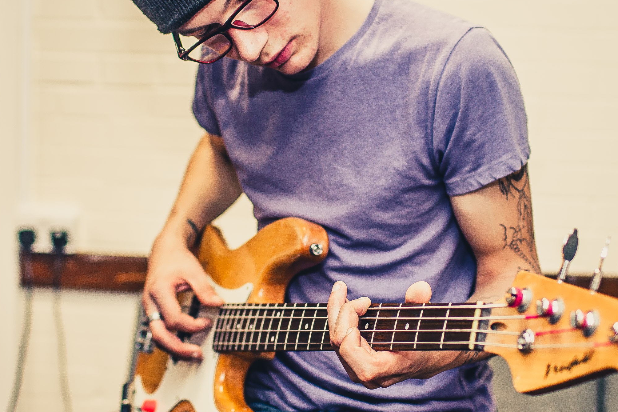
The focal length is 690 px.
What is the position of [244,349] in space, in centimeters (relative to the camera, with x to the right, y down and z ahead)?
(-12, 27, 134)

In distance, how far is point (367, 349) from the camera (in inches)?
42.2

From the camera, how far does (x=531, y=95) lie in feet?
6.75

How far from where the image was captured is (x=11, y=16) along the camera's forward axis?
2.08m

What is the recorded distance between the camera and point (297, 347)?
1245mm

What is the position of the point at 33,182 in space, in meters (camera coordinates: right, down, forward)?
(-0.90, -0.08, 2.22)

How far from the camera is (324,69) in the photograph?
133 cm

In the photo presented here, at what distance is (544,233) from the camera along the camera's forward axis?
212 centimetres

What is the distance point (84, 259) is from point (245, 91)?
3.40 feet

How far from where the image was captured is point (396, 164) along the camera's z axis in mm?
1288

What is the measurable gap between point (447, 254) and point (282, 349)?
35 cm

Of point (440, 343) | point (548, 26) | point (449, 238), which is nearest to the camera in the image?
point (440, 343)

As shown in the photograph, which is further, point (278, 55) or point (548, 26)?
point (548, 26)

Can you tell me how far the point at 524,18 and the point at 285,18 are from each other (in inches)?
43.4

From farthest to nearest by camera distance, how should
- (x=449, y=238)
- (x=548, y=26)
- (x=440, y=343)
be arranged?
(x=548, y=26) > (x=449, y=238) > (x=440, y=343)

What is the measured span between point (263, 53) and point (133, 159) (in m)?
1.12

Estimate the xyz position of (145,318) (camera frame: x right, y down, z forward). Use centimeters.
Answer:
(-37, 25, 158)

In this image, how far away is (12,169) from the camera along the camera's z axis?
217 cm

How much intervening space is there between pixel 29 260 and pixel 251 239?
1122 millimetres

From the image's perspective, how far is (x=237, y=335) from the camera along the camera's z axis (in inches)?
53.8

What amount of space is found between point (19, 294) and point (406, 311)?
5.18 feet

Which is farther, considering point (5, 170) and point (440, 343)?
point (5, 170)

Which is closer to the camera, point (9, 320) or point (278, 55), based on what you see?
point (278, 55)
